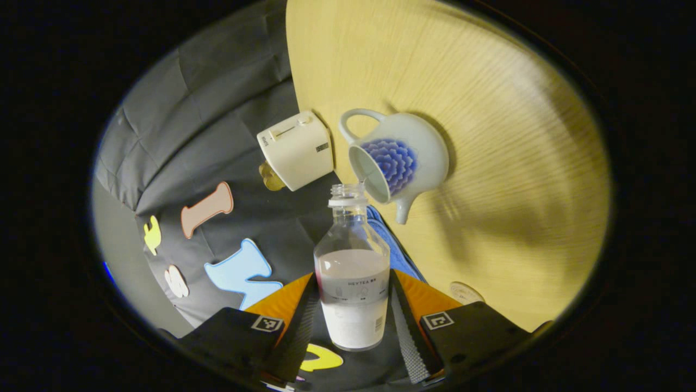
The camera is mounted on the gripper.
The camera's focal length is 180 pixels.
Which of the two, point (x=319, y=134) or the table at pixel (x=489, y=136), is further from the camera?
A. the table at pixel (x=489, y=136) B. point (x=319, y=134)
B
Does point (x=494, y=153) lie farther from the camera than point (x=275, y=318)?
A. Yes B. No
A
Where along the depth axis is point (x=281, y=250), counting from the camera?
A. 50.6 centimetres B. 110.2 centimetres
A
